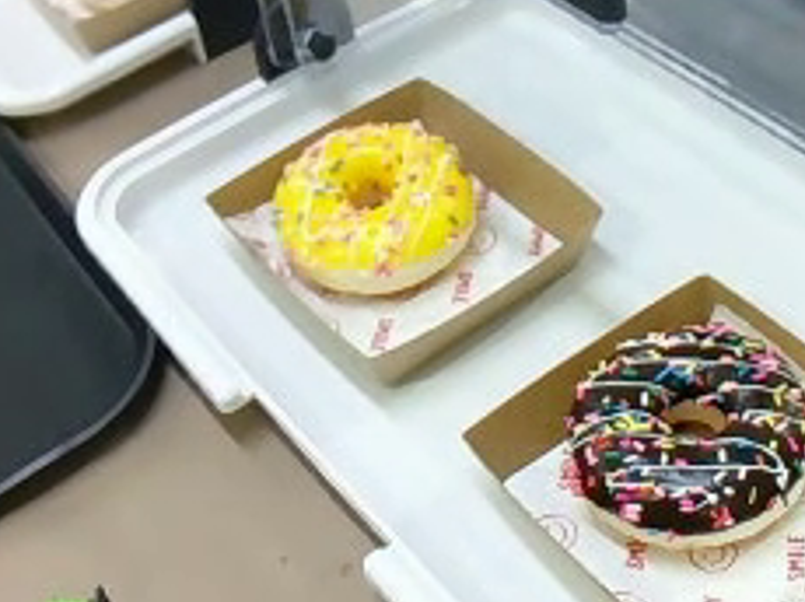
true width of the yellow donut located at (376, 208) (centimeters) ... 9.0
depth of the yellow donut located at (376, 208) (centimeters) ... 56.5
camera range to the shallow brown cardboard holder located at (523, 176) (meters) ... 0.590
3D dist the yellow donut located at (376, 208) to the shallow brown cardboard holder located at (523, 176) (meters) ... 0.072
